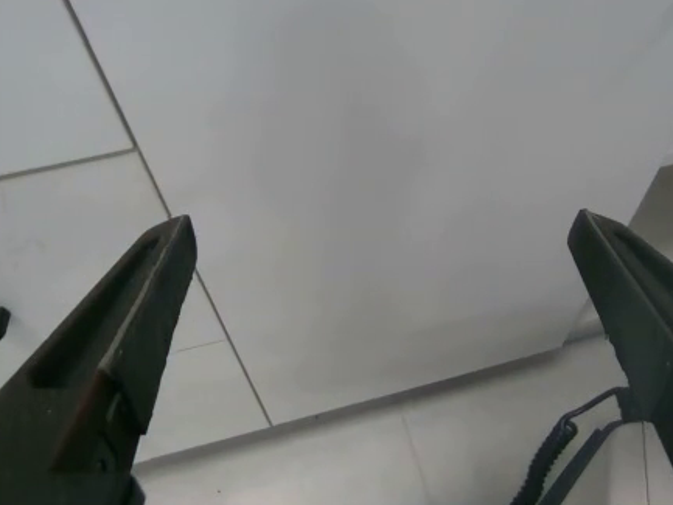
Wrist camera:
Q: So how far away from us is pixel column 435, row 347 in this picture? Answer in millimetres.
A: 580 millimeters
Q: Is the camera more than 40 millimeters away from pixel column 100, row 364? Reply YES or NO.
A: YES
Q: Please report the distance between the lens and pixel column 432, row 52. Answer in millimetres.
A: 283 millimeters
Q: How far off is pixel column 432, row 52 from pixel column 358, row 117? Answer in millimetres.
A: 56 millimeters
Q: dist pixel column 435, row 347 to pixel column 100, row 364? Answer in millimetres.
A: 530 millimeters
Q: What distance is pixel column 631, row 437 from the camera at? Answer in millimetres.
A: 695 millimeters
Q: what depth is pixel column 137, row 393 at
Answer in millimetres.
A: 90 millimeters
